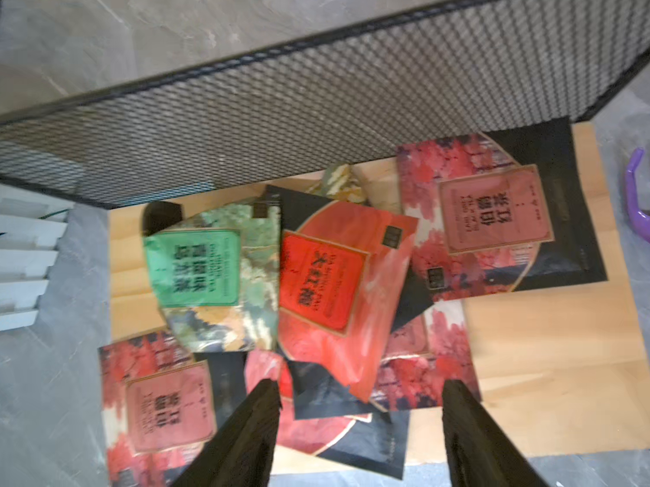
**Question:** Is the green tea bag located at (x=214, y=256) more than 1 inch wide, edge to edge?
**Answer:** yes

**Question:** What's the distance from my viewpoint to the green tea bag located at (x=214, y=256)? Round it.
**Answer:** 6 inches

